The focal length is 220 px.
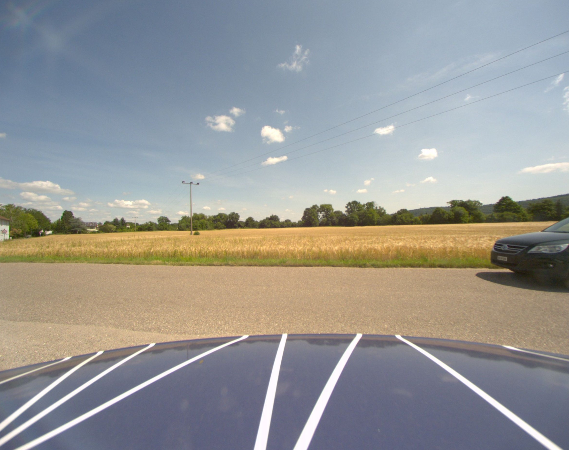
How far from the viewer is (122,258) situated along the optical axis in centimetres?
1131

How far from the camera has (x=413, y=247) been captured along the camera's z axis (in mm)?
9494

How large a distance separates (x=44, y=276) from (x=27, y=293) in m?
2.38

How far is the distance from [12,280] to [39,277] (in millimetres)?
556

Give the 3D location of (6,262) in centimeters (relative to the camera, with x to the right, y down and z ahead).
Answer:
(-1453, 197, 1162)

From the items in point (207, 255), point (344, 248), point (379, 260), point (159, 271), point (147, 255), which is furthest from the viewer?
point (147, 255)

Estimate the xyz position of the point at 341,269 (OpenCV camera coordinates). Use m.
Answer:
(1.92, 1.48, 7.35)

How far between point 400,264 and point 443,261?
6.54 feet

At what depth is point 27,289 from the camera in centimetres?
603

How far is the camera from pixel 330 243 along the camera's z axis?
37.7 ft

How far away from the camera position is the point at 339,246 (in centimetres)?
1076

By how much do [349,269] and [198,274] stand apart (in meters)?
5.00

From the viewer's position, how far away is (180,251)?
10.7 m

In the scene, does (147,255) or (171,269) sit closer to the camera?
(171,269)

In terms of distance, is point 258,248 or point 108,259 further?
point 108,259

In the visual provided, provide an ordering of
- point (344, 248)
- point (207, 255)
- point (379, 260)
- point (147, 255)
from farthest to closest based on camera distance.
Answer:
1. point (147, 255)
2. point (207, 255)
3. point (344, 248)
4. point (379, 260)

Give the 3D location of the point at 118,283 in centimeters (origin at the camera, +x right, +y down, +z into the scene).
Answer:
(-479, 170, 642)

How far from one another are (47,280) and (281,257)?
7.75m

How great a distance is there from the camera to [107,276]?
7357 millimetres

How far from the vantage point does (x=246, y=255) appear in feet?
32.5

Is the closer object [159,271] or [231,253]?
[159,271]

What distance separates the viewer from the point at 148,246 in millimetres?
13439

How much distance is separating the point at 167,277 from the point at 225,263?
2.33 m
